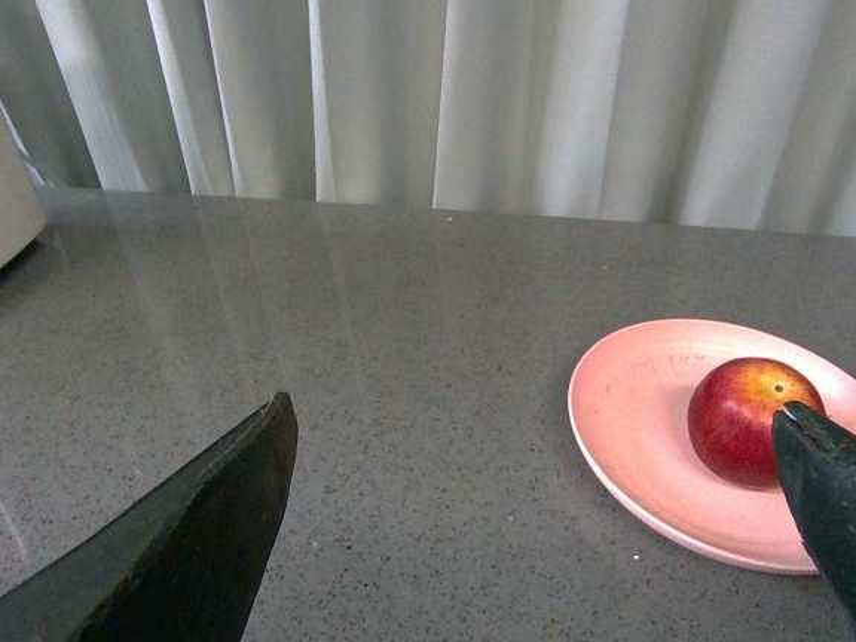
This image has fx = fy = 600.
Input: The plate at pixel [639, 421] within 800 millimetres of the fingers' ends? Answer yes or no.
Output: yes
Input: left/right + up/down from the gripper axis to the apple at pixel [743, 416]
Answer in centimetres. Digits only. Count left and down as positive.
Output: -15.3, 17.2
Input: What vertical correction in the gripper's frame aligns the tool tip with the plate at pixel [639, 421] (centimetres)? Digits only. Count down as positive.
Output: 22.7
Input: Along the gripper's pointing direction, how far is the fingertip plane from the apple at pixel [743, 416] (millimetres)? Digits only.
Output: 192
